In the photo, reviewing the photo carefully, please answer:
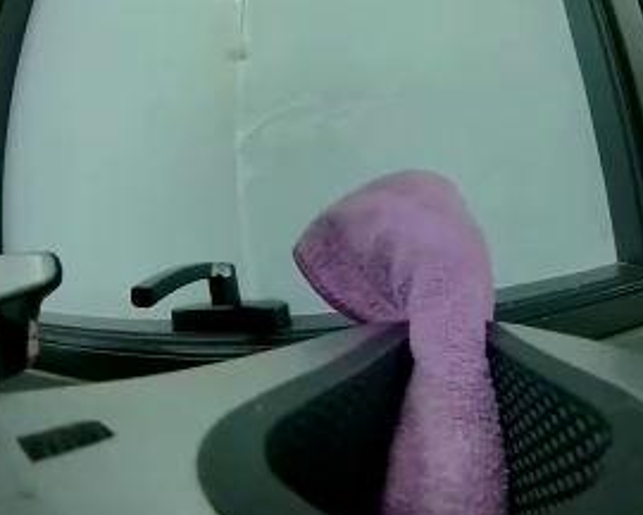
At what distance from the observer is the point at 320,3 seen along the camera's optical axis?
357 mm

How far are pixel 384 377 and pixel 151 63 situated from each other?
480 millimetres

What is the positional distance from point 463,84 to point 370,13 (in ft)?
0.451

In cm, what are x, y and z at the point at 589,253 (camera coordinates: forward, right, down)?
(30.5, 26.6, 1.2)

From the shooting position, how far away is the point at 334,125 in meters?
0.366

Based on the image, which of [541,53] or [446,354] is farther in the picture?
[541,53]

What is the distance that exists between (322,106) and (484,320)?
323mm

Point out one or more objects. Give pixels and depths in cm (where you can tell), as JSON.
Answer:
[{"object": "bottom rail", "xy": [572, 296], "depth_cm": 27.2}, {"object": "cloth", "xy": [417, 292]}]

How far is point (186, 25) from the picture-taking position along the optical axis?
408mm

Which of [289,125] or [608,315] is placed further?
[289,125]

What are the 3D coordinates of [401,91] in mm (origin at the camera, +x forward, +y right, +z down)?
(342, 75, -169)

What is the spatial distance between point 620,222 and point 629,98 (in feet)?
0.428

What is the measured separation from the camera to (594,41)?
0.791 feet

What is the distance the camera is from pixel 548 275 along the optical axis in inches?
12.58

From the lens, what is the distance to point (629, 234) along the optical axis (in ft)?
0.884

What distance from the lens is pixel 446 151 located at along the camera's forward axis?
33.5 centimetres

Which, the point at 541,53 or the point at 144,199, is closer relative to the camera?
the point at 541,53

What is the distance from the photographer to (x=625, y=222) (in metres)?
0.273
